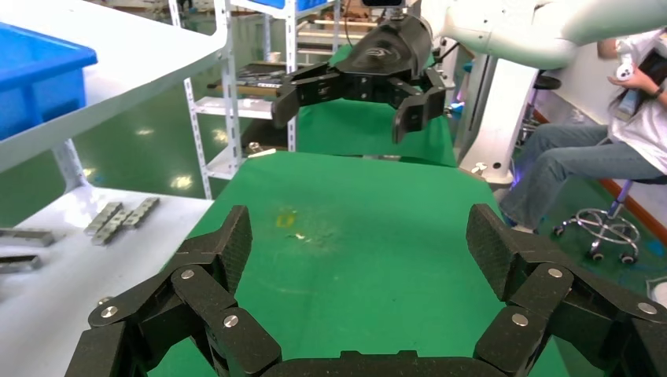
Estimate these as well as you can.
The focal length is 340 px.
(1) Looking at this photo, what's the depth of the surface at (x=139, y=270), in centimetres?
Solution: 68.0 cm
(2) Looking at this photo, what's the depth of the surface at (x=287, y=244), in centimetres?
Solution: 60.1 cm
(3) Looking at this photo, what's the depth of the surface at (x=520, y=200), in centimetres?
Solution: 175.0 cm
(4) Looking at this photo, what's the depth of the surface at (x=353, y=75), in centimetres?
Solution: 33.4 cm
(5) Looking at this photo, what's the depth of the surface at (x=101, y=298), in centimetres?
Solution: 61.7 cm
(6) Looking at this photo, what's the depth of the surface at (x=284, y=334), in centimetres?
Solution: 45.3 cm
